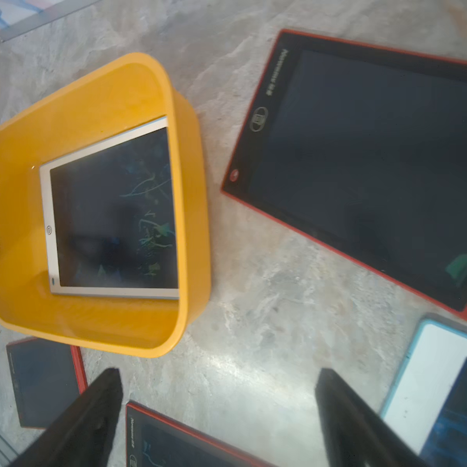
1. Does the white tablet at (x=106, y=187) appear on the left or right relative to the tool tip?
left
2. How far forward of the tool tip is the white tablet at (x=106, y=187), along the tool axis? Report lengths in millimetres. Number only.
254
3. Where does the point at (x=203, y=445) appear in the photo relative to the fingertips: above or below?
below
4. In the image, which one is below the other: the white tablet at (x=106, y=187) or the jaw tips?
the jaw tips
